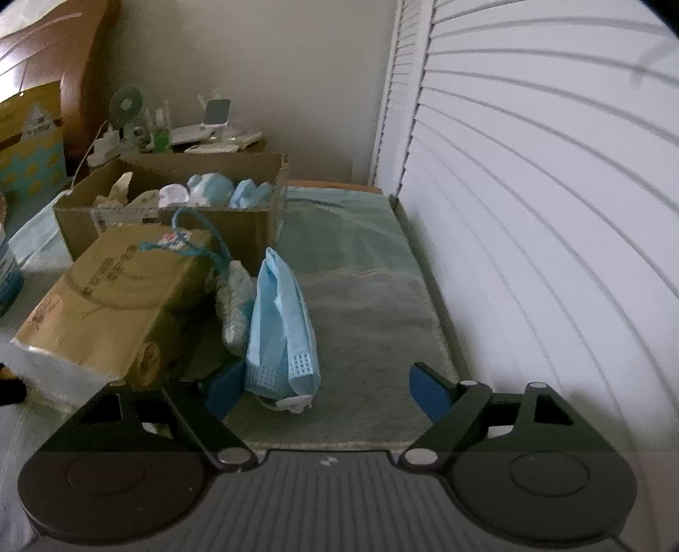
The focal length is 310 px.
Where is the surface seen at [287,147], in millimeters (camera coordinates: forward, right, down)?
(876, -126, -430)

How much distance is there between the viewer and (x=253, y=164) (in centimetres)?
31.8

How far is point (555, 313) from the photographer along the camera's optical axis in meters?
0.130

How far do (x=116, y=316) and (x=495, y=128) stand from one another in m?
0.270

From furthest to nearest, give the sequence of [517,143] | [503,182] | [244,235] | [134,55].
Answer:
[134,55], [244,235], [503,182], [517,143]

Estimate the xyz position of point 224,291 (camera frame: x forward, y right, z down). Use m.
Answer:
(0.189, -0.065, 0.000)

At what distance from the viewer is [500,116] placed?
0.177m

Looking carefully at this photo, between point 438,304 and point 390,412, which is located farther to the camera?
point 438,304

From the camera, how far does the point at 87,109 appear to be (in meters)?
0.582

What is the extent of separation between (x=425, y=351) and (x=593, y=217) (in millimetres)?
144

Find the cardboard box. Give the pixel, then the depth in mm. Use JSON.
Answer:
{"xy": [178, 199], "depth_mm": 228}

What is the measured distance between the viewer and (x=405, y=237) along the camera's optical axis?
1.098 ft

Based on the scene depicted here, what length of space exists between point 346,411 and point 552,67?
23.8cm

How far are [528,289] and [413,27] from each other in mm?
639

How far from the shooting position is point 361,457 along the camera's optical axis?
2.25 inches

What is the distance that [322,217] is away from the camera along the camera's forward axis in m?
0.346

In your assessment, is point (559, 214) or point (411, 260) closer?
point (559, 214)

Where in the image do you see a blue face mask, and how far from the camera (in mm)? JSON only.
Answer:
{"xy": [279, 319], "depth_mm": 149}

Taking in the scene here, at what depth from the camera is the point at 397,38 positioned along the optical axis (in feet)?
1.976
